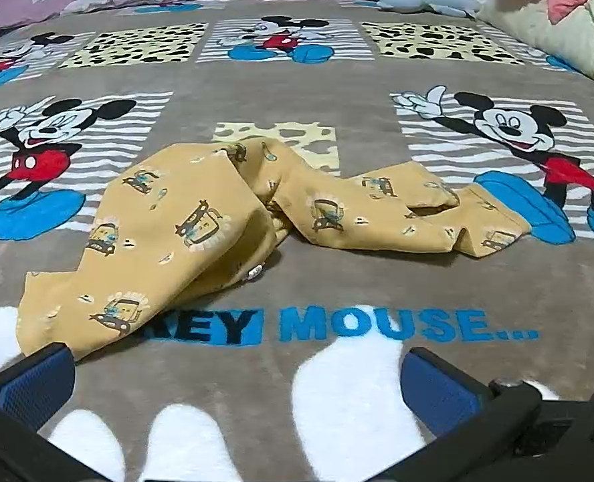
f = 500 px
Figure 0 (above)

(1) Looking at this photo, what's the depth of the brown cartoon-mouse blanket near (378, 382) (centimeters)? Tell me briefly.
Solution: Roughly 30.5 centimeters.
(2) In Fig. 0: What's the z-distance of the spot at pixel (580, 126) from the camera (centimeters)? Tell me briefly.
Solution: Maybe 60.8 centimeters.
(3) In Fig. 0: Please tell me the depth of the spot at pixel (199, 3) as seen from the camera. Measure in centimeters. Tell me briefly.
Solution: Depth: 125.2 centimeters.
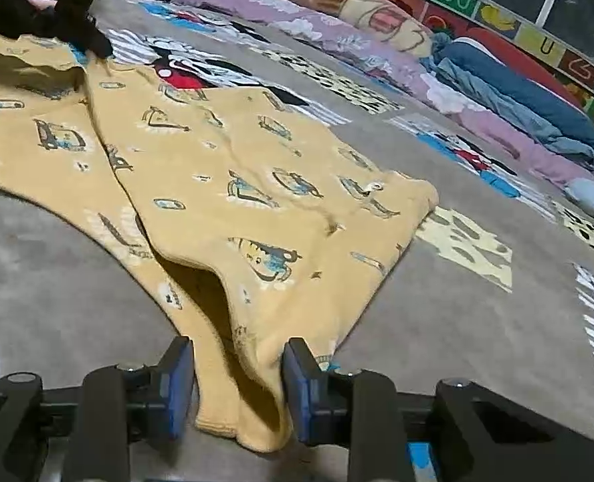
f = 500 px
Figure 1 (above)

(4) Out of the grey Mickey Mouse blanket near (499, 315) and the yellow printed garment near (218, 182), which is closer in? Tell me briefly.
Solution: Going with the yellow printed garment.
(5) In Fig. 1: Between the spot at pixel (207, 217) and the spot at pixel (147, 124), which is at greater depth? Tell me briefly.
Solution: The spot at pixel (147, 124) is the farther one.
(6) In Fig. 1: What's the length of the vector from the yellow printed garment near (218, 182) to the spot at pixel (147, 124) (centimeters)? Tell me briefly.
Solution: Close to 6.4 centimeters.
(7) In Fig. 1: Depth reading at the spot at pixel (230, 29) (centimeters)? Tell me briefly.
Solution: Roughly 101.6 centimeters.
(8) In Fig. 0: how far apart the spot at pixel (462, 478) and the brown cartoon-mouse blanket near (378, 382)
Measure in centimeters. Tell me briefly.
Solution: That's roughly 25.0 centimeters.
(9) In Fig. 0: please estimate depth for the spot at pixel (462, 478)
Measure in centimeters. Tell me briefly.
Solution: Estimated at 6.2 centimeters.
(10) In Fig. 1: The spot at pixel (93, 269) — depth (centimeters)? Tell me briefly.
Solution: It's about 17.8 centimeters away.
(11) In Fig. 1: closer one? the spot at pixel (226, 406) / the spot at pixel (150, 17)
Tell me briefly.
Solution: It looks like the spot at pixel (226, 406) is nearer.
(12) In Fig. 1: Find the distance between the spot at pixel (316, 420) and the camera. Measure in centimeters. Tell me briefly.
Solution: Close to 9.8 centimeters.
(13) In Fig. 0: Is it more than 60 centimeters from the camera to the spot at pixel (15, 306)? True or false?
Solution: False.
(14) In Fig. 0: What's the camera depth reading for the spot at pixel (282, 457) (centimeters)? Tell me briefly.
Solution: It's 26.5 centimeters away.
